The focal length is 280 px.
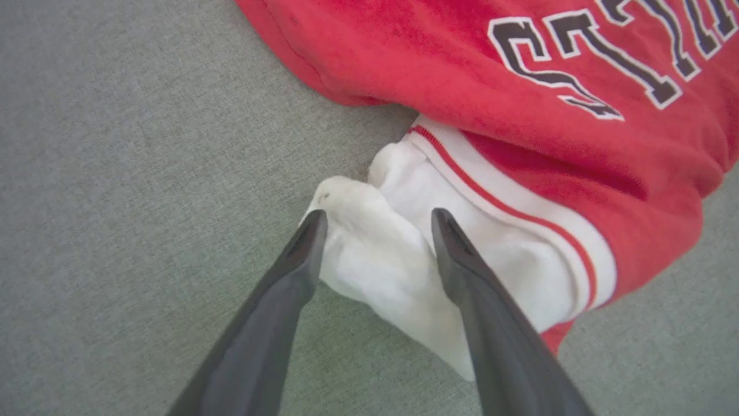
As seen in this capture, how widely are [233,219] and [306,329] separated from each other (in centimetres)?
5.7

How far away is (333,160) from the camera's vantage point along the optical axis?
123 millimetres

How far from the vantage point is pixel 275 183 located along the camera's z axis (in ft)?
0.40

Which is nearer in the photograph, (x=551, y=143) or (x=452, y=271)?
(x=452, y=271)

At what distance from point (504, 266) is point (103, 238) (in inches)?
6.63

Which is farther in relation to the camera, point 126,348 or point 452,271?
point 126,348

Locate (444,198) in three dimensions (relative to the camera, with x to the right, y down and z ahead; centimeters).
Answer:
(3.2, 0.1, 11.9)

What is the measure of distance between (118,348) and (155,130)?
96mm

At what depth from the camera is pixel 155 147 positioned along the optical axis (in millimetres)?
122

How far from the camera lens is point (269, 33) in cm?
12.7

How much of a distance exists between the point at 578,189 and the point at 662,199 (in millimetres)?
43

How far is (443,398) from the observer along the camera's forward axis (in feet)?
0.40

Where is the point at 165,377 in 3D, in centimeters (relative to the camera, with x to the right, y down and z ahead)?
(-8.7, 7.8, 11.6)

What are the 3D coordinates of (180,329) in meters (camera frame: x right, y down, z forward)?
(-0.080, 0.057, 0.117)

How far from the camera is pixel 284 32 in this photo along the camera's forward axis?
123mm

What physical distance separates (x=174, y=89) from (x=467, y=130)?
0.13 m

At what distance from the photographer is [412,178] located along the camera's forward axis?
119 mm

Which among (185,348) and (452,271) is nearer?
(452,271)

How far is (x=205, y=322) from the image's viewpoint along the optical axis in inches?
4.63

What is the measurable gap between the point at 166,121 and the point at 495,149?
0.15 m

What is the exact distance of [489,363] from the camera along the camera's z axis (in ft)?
0.20
